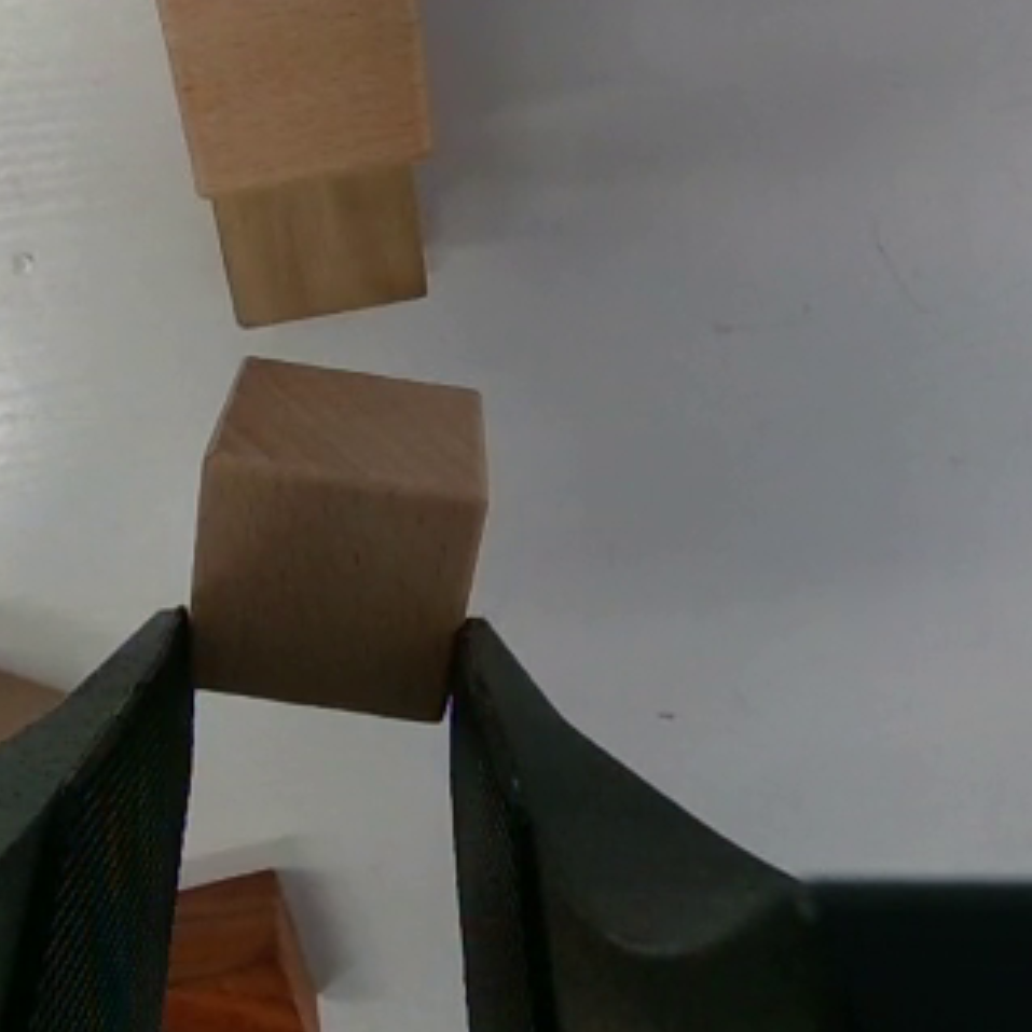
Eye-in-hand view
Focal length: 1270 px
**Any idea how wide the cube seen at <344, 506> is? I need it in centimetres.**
2.9 cm

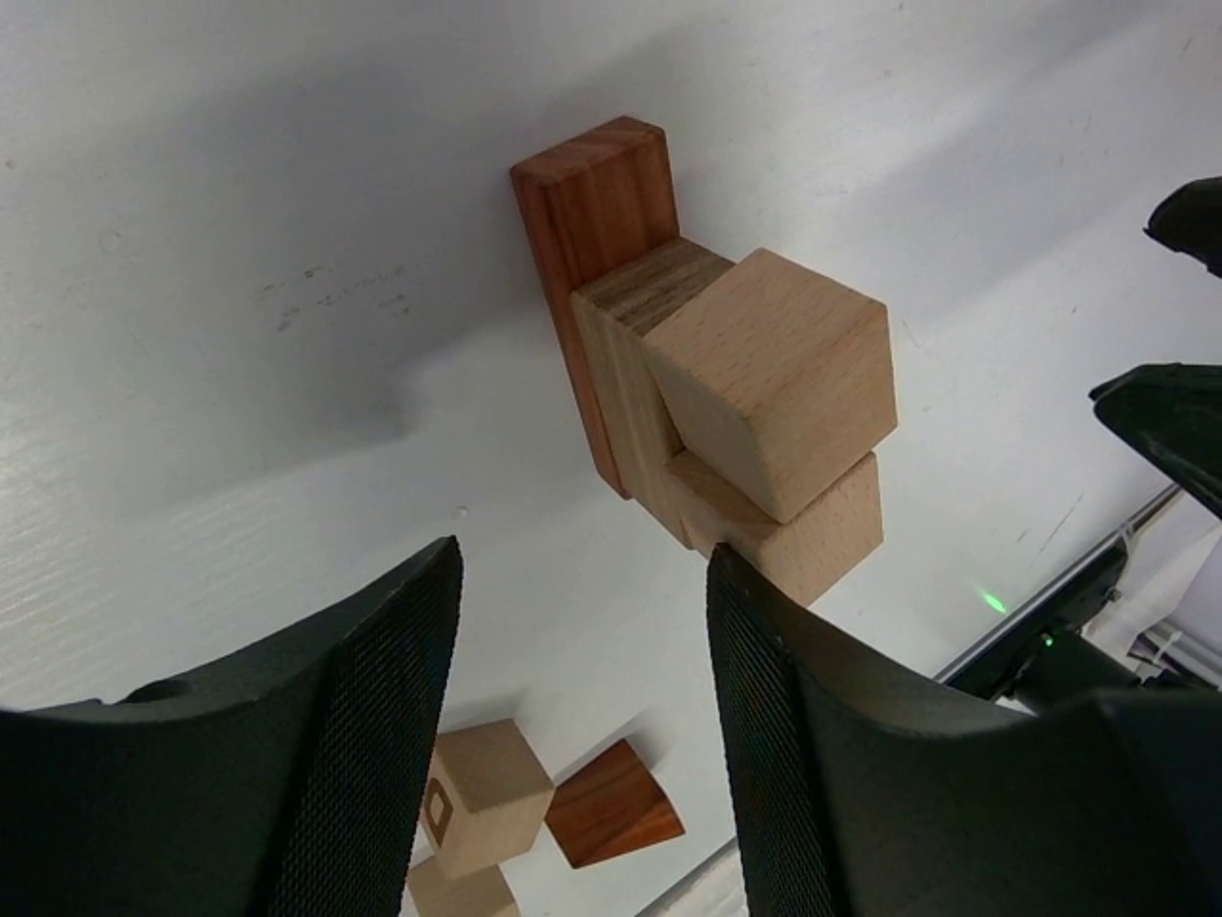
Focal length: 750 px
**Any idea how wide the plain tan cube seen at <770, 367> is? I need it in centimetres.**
4.3 cm

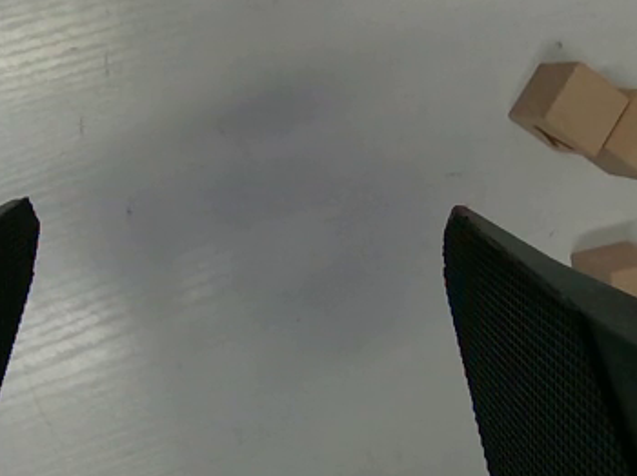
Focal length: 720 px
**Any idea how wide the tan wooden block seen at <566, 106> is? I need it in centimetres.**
3.9 cm

